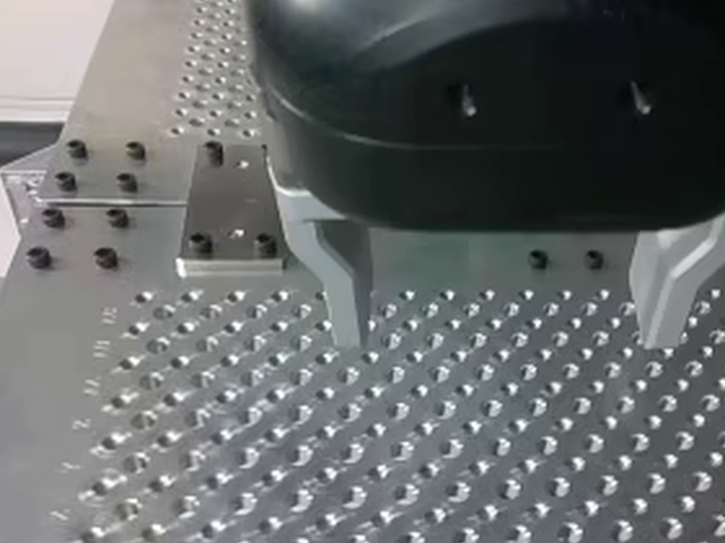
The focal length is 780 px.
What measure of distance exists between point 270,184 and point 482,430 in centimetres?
18.8

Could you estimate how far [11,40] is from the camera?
596 millimetres

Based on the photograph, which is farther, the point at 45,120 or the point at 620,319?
the point at 45,120

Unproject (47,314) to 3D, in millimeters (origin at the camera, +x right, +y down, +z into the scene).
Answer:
(-137, 19, 363)

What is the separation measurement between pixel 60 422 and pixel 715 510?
259 millimetres

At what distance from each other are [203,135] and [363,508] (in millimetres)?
262

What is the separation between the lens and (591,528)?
290mm

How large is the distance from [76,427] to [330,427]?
9.7 cm

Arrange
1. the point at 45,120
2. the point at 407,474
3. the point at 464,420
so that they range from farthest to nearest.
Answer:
the point at 45,120 → the point at 464,420 → the point at 407,474

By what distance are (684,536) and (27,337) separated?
11.07 inches

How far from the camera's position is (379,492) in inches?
11.78

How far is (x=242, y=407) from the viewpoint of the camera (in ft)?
1.075

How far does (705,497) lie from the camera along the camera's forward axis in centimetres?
30.1

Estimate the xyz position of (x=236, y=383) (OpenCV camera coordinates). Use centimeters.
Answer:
(-5.2, 4.7, 33.7)

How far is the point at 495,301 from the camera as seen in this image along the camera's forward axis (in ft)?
1.248

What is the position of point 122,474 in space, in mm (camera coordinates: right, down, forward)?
(-88, 76, 303)

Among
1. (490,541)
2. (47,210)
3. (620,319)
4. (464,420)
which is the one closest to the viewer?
(490,541)

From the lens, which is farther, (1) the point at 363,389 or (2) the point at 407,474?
(1) the point at 363,389

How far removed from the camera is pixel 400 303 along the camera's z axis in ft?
1.233

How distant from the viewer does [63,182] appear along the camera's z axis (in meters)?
0.425

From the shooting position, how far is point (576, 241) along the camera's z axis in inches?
16.41

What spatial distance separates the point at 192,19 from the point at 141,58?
65mm

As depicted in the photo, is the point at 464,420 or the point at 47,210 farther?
the point at 47,210
